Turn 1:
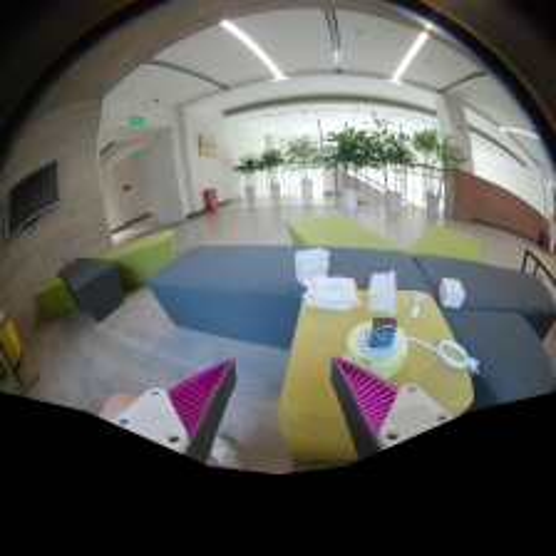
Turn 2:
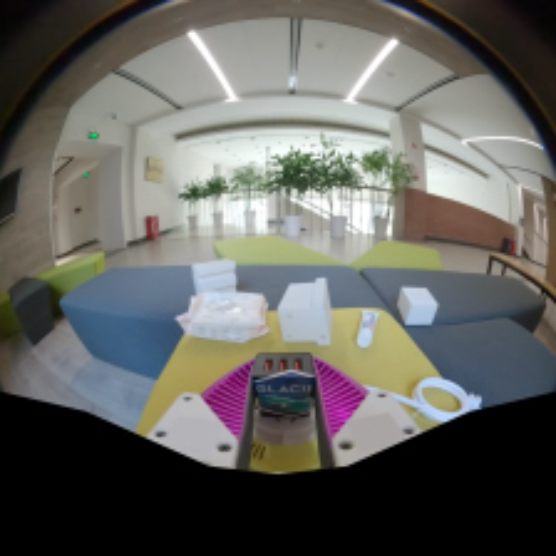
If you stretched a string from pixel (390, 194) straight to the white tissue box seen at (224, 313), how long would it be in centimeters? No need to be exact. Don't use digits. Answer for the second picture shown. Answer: Four hundred eighty centimetres.
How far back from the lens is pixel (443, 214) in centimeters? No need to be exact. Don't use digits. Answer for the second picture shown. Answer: Three hundred eighty-nine centimetres.
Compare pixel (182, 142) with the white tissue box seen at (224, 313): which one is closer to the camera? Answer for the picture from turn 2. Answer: The white tissue box seen at (224, 313).
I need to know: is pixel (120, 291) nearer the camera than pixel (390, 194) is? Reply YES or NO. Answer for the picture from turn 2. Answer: YES.
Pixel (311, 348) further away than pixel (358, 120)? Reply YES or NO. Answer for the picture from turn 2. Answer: NO.
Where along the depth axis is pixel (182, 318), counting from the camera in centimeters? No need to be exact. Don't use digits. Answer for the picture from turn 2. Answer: Thirty-four centimetres.
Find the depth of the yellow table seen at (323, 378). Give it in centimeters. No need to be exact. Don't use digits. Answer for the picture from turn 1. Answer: Thirty-eight centimetres.
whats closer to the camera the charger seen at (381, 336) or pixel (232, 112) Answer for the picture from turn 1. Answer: The charger seen at (381, 336).
